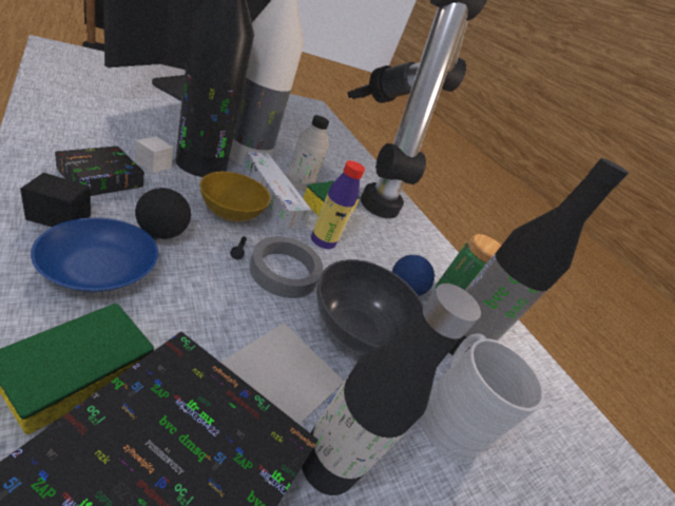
Based on this photo, what's the distance between the tile at (x=285, y=372) and the bottle at (x=536, y=255)?

Around 0.311 meters

Which of the tile at (x=285, y=372) and the box at (x=280, y=191) is at the greater distance from the camera?

The box

Guess how far the bottle at (x=536, y=255) is from the lens.

Around 0.427 meters

Point (x=592, y=415) — depth?

Around 0.543 meters

